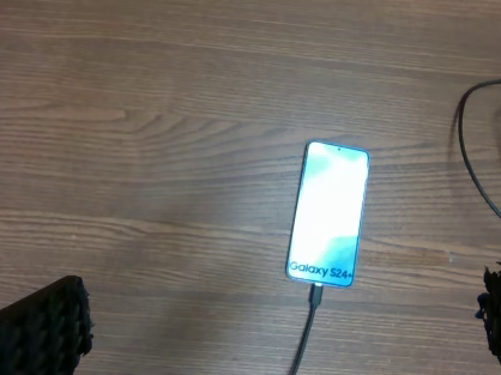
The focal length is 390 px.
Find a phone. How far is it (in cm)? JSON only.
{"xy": [321, 256], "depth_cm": 43.3}
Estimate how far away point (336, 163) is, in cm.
45.3
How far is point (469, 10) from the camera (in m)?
0.52
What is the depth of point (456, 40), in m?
0.51
